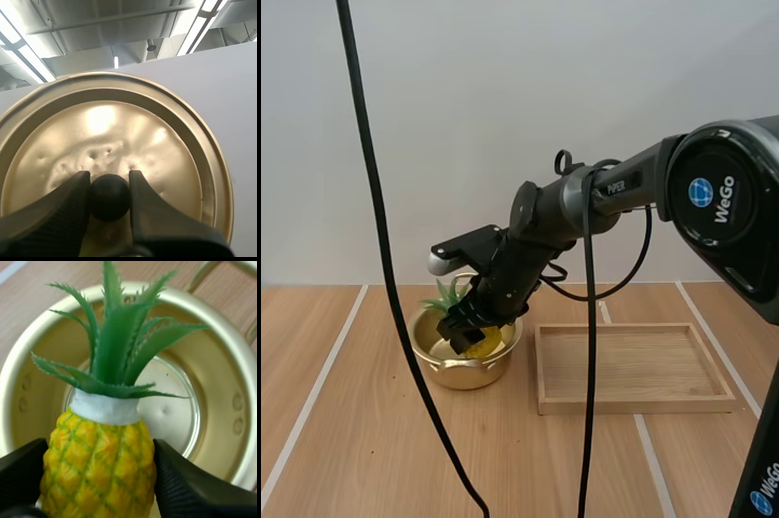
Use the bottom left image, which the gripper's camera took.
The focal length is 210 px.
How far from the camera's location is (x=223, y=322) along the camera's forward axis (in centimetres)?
12.5

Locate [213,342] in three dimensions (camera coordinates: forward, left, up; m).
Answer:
(0.135, -0.055, 0.031)

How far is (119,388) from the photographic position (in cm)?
9.0

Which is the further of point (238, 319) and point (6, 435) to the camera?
point (238, 319)

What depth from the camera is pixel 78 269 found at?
0.756ft

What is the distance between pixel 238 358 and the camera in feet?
0.40

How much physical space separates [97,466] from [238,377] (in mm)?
97

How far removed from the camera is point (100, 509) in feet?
0.27

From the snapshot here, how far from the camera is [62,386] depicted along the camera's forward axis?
0.19 metres

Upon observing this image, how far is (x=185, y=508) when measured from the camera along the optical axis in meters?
0.07

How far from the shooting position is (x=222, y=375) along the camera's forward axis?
0.468 ft

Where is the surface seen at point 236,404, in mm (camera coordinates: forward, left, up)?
(130, -67, -9)

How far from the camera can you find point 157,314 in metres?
0.14

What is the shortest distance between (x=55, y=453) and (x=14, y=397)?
2.63 inches

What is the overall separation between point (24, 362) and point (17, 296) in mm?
137

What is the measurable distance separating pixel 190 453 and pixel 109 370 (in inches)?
4.76

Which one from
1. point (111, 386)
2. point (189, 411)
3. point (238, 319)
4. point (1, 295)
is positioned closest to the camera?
point (111, 386)

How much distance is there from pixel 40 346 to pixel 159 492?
0.12 meters

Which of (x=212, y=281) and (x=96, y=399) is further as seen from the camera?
(x=212, y=281)

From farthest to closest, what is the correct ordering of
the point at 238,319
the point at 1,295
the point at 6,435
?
1. the point at 1,295
2. the point at 238,319
3. the point at 6,435

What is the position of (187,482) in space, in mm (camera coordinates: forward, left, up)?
(70, -20, -31)

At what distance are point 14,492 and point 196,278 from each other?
0.775 ft

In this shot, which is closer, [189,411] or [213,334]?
[213,334]
